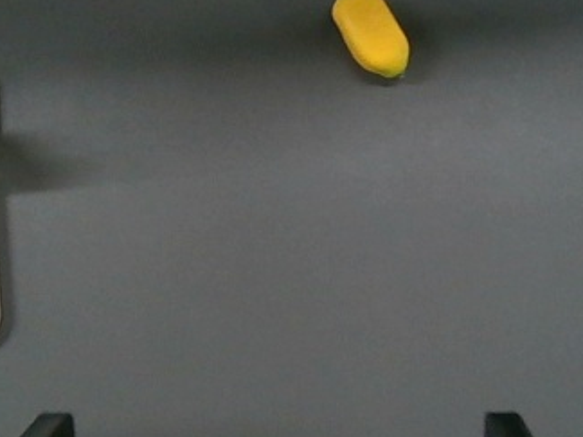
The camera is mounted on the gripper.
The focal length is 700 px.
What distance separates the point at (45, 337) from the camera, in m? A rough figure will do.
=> Looks like 0.63 metres.
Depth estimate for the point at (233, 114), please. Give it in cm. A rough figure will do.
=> The point at (233, 114) sits about 62 centimetres away.
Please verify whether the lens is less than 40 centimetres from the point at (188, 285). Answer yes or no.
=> No
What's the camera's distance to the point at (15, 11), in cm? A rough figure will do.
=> I'd say 63 centimetres.
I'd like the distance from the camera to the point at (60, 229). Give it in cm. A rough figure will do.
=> About 63 centimetres.
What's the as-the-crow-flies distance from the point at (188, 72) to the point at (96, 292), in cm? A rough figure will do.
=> Looks like 21 centimetres.
